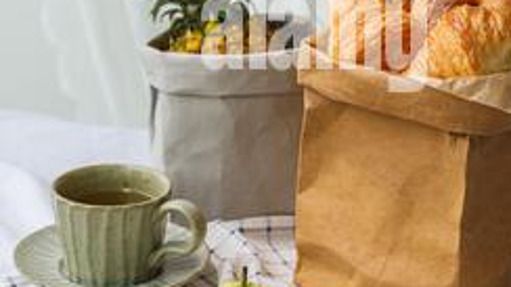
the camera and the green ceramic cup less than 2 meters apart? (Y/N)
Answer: Y
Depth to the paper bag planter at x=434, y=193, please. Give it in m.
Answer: 1.42 meters
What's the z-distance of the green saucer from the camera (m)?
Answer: 1.47 meters
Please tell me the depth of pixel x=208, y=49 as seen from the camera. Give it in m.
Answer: 1.60 meters
